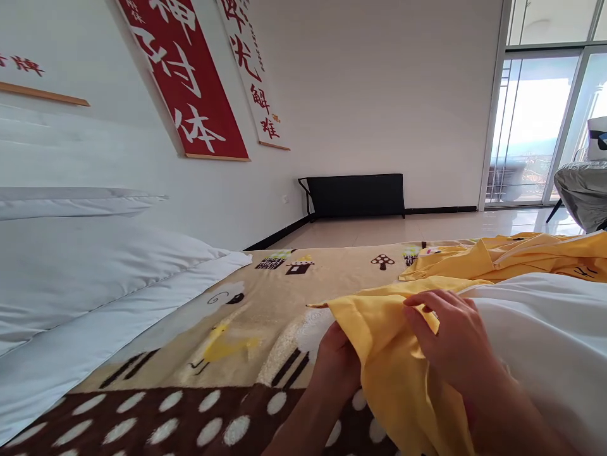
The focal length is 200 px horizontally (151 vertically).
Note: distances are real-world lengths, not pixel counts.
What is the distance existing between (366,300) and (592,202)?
190.4cm

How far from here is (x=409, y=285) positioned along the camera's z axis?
1.296 ft

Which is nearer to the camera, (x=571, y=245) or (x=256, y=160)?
(x=571, y=245)

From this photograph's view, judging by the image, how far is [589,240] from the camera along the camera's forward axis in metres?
0.299

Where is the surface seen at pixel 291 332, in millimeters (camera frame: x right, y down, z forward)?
(-20, 297, 492)

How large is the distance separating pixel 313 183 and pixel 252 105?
96.8cm

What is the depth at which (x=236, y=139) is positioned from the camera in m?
1.723

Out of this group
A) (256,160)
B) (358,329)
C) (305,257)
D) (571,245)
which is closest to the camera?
(358,329)

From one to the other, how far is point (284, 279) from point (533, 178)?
17.795 ft

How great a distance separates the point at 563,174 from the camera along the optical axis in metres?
0.770

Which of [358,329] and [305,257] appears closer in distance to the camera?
[358,329]

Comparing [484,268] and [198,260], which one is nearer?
[484,268]

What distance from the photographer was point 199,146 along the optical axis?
1.509 m

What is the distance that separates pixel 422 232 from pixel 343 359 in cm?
180.7

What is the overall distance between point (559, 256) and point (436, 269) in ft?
1.145

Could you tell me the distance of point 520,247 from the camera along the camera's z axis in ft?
1.301

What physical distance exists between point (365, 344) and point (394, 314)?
0.163 ft

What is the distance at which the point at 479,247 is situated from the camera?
1.528ft

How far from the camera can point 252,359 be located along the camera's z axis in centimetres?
45.5

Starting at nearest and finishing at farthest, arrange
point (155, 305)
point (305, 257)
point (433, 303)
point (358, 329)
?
point (433, 303)
point (358, 329)
point (155, 305)
point (305, 257)

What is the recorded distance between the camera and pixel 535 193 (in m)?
3.133

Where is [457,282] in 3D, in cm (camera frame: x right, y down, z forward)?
(30.2, 15.3, 34.1)

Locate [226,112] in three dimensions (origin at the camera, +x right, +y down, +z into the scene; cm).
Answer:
(-45.0, -98.0, 162.6)
